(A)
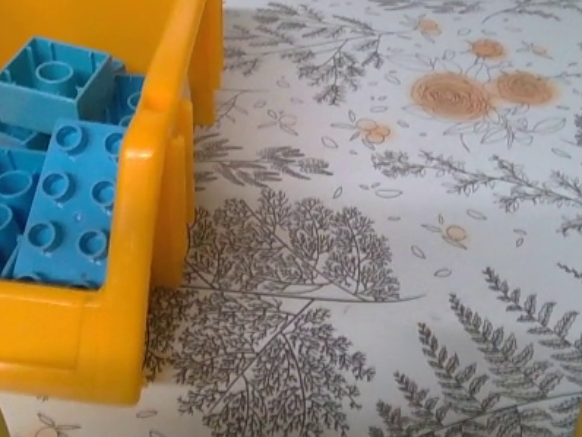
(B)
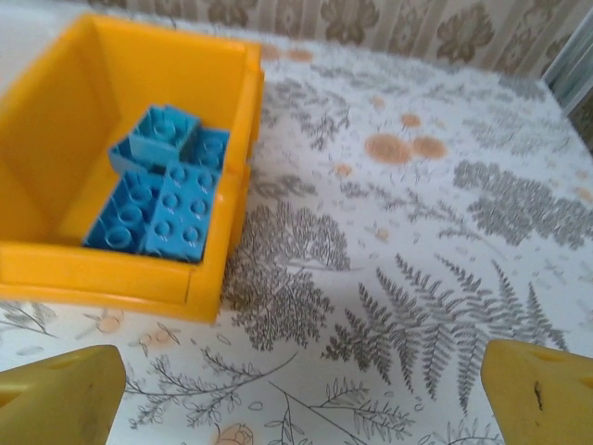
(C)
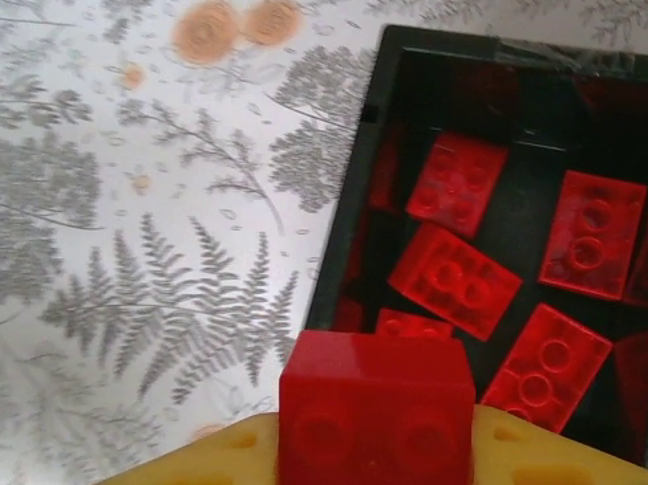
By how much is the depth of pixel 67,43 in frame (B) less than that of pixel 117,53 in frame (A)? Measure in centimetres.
4 centimetres
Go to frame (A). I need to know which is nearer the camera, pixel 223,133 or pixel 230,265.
pixel 230,265
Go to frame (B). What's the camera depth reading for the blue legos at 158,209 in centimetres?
20 centimetres
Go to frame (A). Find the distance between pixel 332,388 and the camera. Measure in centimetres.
18 centimetres
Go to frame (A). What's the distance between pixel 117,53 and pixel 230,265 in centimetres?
12 centimetres
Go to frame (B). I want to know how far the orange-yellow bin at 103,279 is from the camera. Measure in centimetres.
17 centimetres
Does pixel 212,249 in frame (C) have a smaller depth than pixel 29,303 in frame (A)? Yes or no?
no
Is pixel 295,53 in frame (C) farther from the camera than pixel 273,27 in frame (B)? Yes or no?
no
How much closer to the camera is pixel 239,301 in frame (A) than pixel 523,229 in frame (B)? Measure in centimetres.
9 centimetres
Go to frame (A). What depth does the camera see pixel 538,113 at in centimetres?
28 centimetres
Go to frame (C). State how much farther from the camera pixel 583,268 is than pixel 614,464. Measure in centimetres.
14 centimetres
